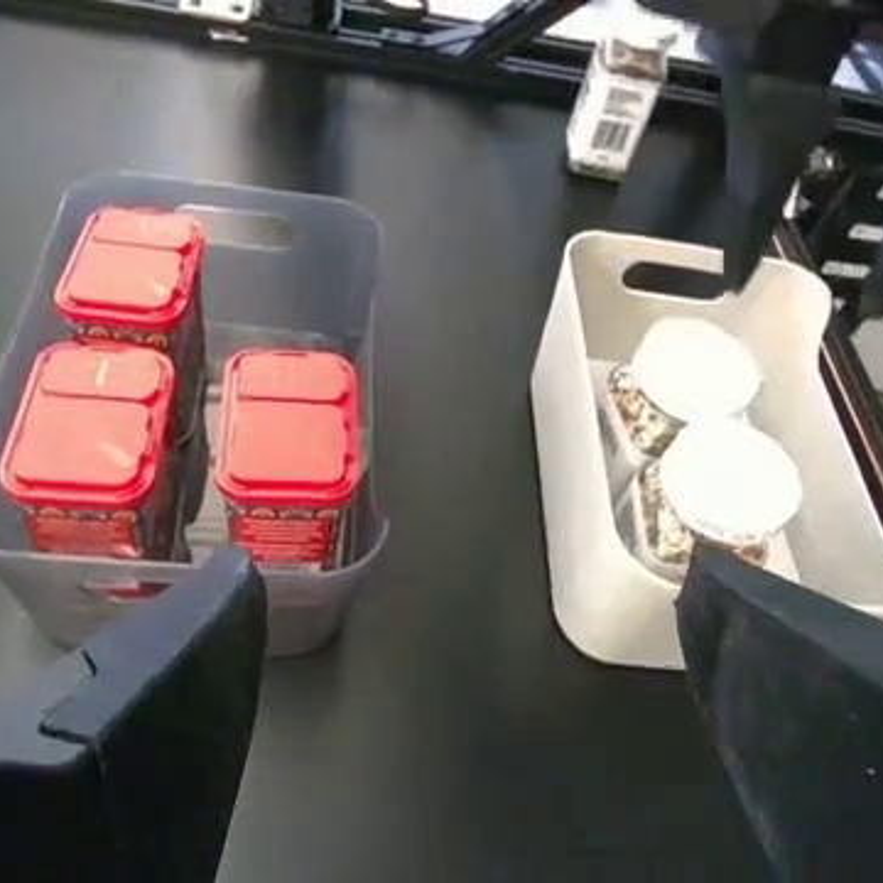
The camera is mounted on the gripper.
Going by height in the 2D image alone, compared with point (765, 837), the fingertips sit higher.
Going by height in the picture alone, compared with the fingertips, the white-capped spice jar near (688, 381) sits higher.
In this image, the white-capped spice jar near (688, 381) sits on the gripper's right.
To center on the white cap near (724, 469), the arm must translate right.
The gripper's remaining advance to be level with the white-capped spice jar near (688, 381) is 195 mm.
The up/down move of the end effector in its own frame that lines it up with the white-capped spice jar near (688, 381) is 22 mm down.
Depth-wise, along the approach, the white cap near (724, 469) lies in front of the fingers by 157 mm.
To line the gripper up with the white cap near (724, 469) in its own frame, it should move 102 mm right and 44 mm down.
